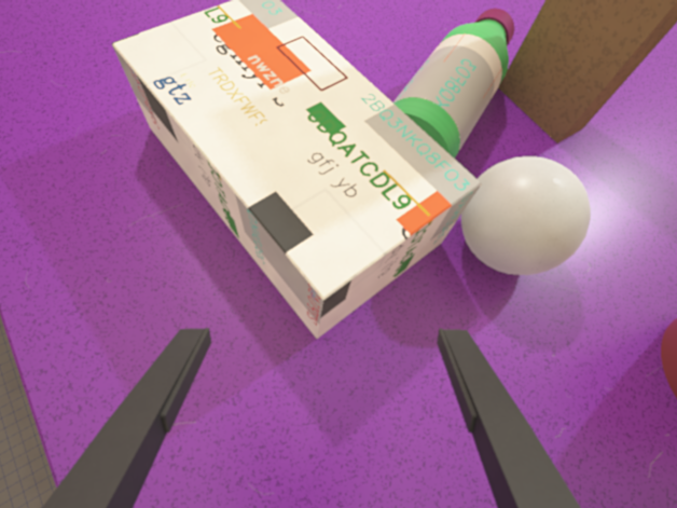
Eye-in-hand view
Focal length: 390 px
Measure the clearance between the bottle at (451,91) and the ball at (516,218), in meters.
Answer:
0.02 m.
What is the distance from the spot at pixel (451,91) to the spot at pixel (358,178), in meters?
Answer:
0.09 m.
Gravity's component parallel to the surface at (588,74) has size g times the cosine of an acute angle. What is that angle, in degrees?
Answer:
0°.
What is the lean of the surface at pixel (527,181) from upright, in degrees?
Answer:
67°.
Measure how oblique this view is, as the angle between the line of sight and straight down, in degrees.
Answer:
27°.
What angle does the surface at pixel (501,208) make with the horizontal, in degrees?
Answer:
51°.
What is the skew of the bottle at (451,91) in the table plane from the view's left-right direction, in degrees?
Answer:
59°.
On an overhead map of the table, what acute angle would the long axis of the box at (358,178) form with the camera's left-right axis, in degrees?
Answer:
51°.
